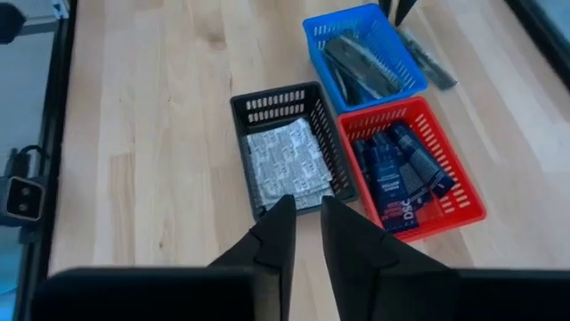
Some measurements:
end effector tip to the black basket at pixel (x=287, y=156) distance: 9.8 inches
